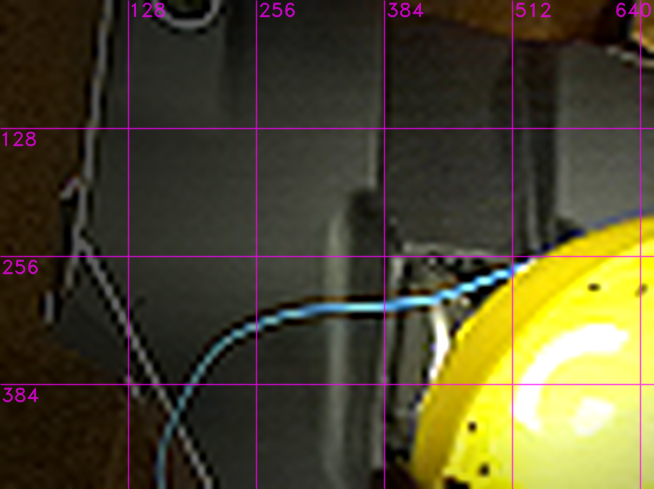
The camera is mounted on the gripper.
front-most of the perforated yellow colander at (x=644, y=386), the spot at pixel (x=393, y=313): The perforated yellow colander at (x=644, y=386).
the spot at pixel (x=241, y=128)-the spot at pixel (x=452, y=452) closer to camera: The spot at pixel (x=452, y=452).
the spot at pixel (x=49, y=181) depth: 68.3 cm.
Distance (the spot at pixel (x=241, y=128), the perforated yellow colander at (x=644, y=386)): 37.8 cm.
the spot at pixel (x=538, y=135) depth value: 60.9 cm.
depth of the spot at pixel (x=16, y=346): 67.8 cm.
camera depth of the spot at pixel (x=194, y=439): 42.1 cm.
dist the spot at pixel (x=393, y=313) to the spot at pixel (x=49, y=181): 46.2 cm.
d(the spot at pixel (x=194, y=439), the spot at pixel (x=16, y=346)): 36.9 cm.
